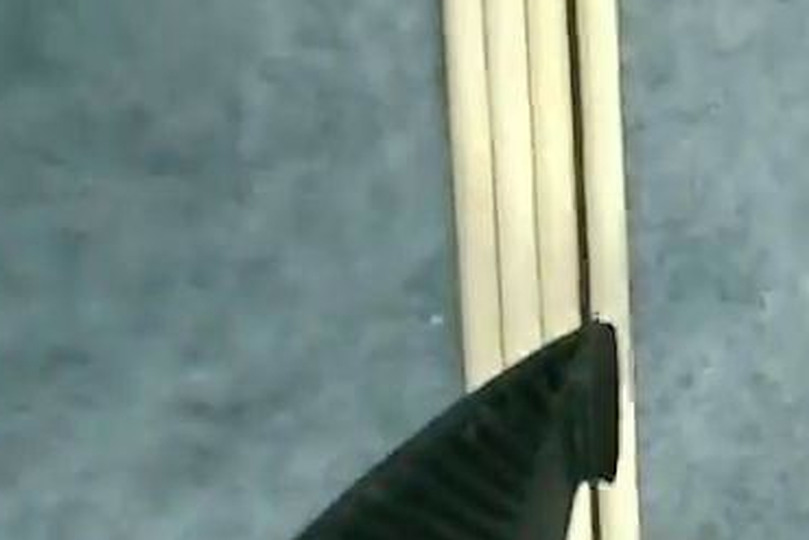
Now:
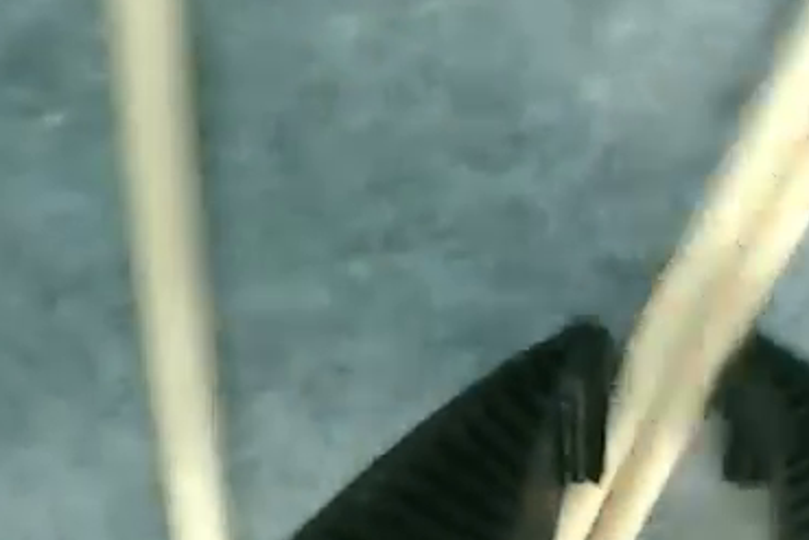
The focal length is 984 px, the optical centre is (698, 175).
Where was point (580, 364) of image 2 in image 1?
on the gripper
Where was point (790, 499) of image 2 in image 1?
on the gripper
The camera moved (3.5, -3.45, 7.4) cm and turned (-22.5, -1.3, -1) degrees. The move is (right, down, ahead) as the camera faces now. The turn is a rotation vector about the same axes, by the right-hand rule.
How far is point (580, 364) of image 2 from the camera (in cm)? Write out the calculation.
Match in image 1: it moves with the camera, so can't triangulate
Estimated depth ≈ 11.9 cm
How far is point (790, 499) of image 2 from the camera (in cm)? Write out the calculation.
Match in image 1: it moves with the camera, so can't triangulate
Estimated depth ≈ 9.6 cm
